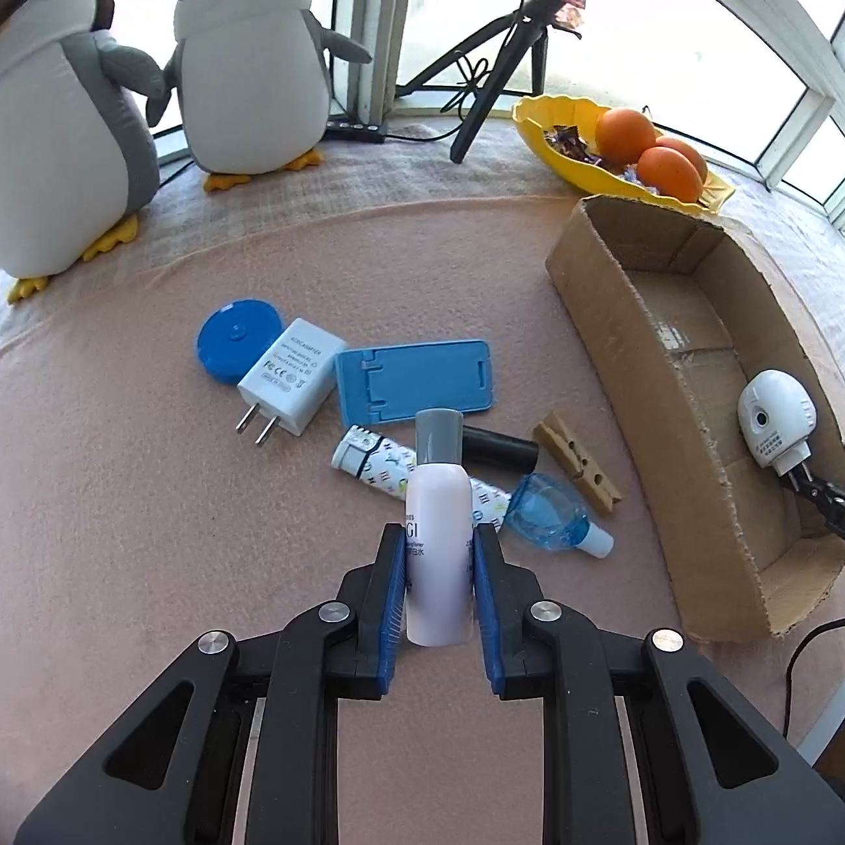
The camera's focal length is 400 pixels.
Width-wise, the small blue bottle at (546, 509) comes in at 3.0 cm.
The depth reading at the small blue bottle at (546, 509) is 17.8 cm.
